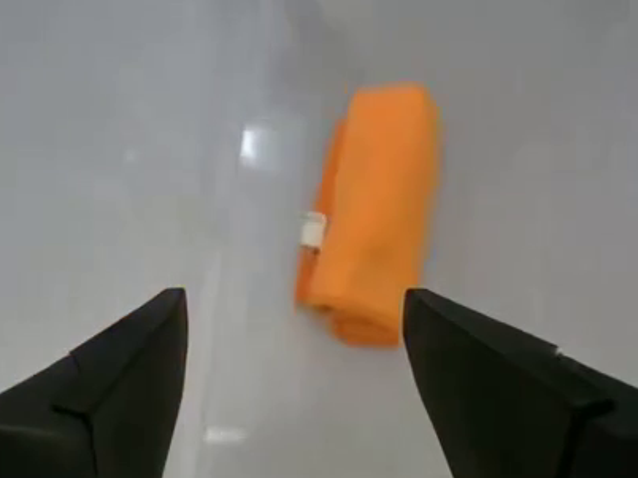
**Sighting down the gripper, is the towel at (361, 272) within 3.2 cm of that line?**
No.

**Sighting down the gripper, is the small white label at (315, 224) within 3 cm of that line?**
No.

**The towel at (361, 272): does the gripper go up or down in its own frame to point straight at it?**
Down.

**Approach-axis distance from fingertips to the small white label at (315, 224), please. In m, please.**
0.180 m.

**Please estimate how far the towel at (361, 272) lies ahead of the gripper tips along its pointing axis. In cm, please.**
14.7 cm.

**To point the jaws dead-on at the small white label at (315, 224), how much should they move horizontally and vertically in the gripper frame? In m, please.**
Right: 0.026 m; down: 0.041 m.

